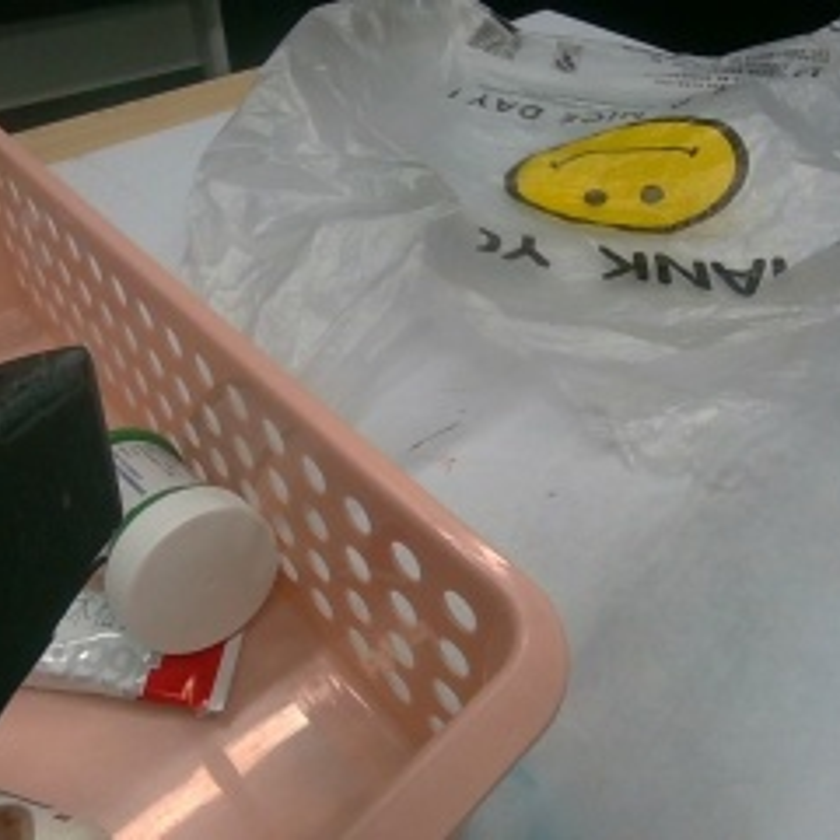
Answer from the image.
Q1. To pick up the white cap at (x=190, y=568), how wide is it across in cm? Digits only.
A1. 3.9

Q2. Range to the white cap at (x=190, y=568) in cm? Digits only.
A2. 18.0

